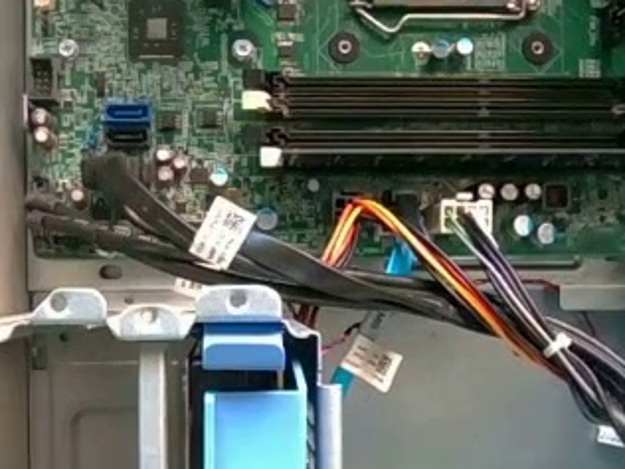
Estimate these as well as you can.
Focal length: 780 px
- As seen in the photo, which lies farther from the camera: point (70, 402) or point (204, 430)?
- Point (70, 402)
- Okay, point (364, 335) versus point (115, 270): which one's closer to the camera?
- Point (364, 335)
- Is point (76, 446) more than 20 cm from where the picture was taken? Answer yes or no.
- Yes
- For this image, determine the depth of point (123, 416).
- Approximately 30.2 cm
